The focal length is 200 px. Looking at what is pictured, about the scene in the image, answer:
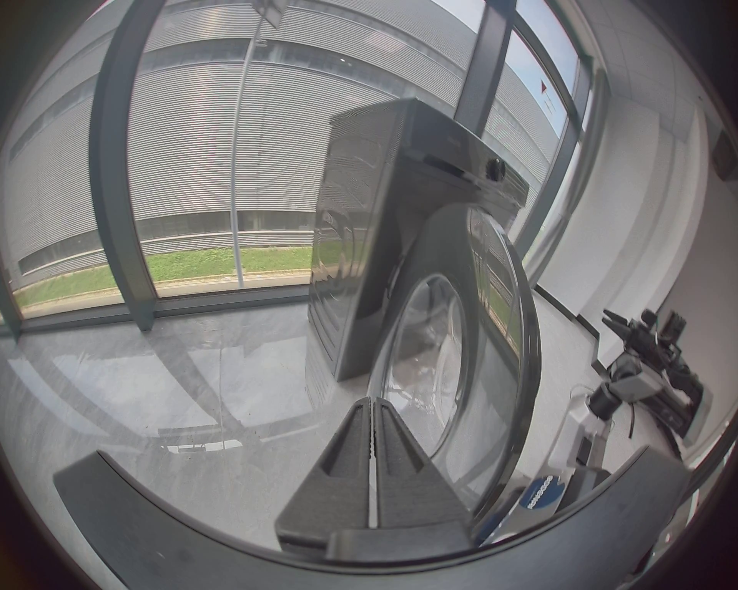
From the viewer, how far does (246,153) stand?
0.580 meters

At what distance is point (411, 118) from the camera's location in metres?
0.264

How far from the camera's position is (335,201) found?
0.444m

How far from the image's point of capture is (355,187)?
371mm

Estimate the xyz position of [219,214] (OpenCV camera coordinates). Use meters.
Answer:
(-0.604, -0.327, 0.665)

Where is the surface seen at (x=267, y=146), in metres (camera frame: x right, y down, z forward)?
(-0.379, -0.564, 0.601)

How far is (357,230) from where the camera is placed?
38.4 centimetres

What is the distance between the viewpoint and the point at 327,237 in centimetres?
49.7

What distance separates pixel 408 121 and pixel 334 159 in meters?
0.225

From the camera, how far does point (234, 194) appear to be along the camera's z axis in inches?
25.68

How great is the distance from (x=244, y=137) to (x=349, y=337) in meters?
0.797

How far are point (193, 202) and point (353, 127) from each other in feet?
2.252

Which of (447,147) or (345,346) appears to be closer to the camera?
(447,147)

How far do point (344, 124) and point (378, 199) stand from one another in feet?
0.802

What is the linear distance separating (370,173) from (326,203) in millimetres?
195

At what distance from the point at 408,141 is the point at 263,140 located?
0.634 metres

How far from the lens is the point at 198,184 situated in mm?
552

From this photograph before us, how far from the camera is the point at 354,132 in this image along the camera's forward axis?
35.0cm

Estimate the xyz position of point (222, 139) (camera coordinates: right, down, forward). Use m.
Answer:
(-0.525, -0.563, 0.503)
